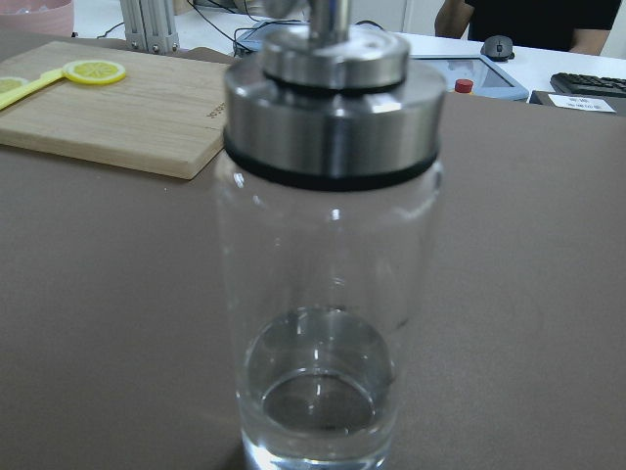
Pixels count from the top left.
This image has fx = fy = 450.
[INFO] the point at x=442, y=70 distance to camera: 33.4 in
[INFO] depth to the point at x=596, y=428: 8.4 in
[INFO] deeper of the point at x=424, y=450 and the point at x=475, y=122: the point at x=475, y=122
[INFO] depth of the point at x=459, y=418: 8.5 in
[INFO] real distance the point at x=424, y=450 to the point at x=459, y=418: 1.0 in
